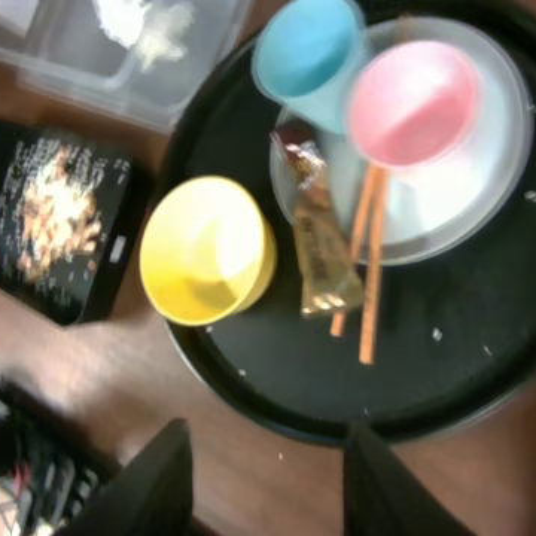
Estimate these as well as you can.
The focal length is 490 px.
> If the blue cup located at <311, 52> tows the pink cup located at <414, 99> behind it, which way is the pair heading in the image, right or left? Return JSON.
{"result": "left"}
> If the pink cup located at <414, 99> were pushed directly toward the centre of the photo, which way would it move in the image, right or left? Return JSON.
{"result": "left"}
